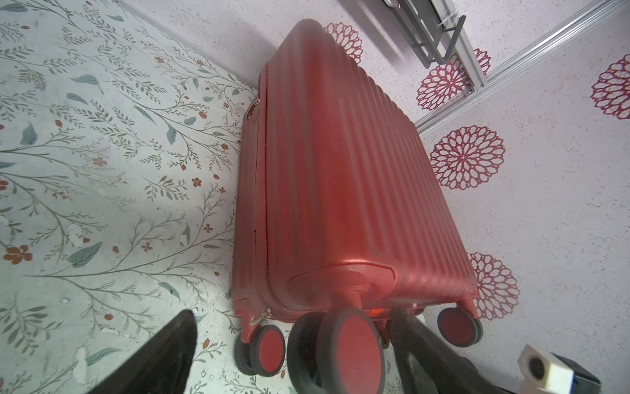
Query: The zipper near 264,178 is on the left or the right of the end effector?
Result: To line up with the zipper near 264,178, the gripper must shift left.
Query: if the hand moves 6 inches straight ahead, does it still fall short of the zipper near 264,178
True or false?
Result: true
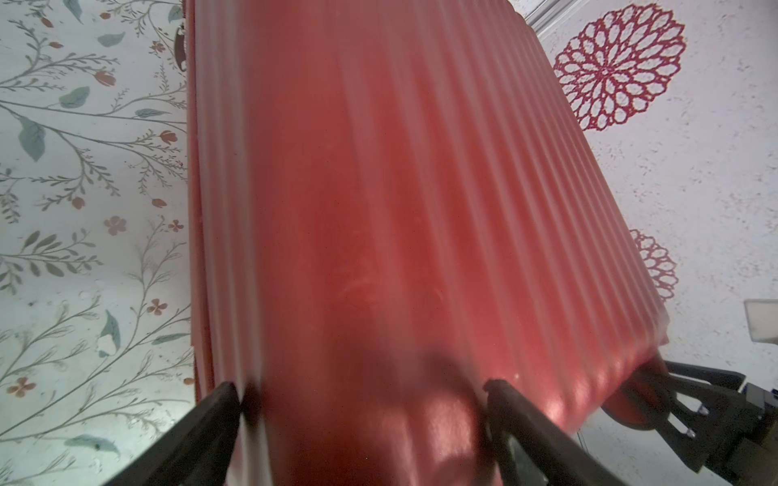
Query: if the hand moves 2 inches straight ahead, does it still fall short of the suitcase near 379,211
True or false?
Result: false
